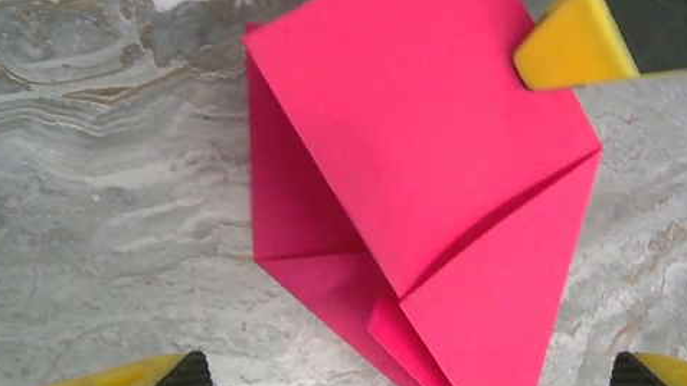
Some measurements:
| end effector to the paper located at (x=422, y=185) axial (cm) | 10.0 |
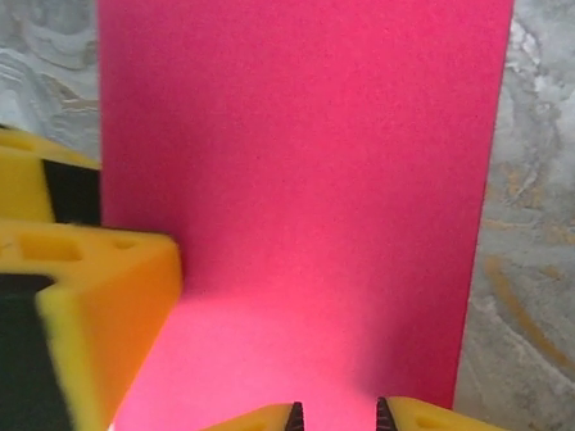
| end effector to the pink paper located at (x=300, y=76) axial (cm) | 3.1 |
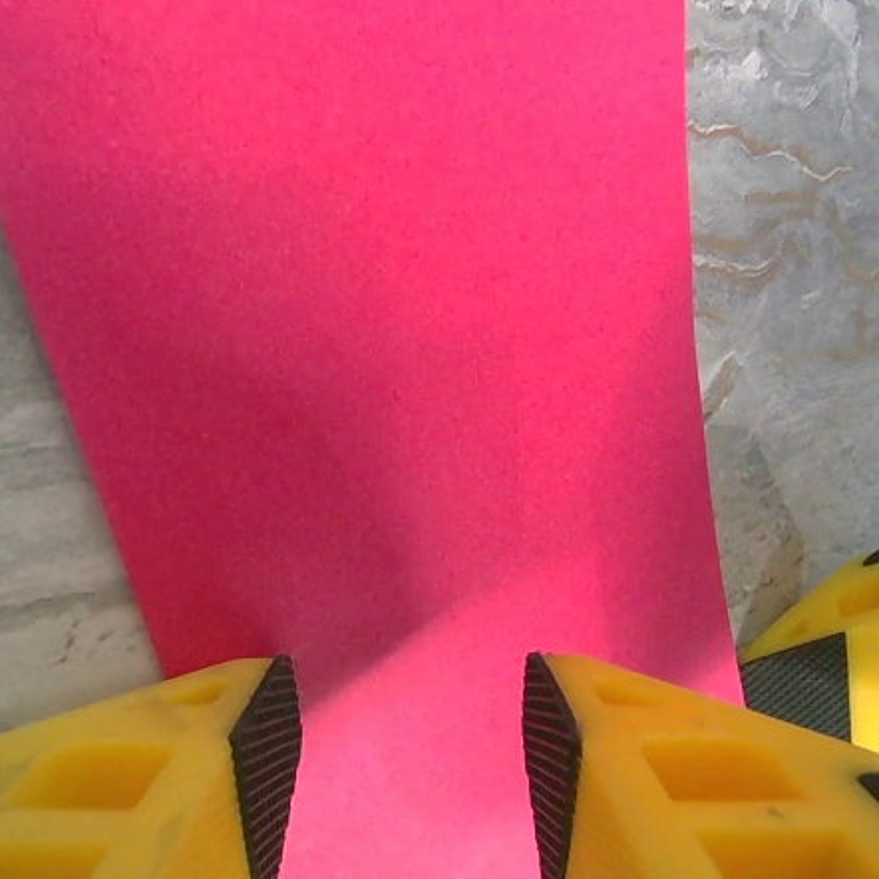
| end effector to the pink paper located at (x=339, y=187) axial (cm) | 2.0 |
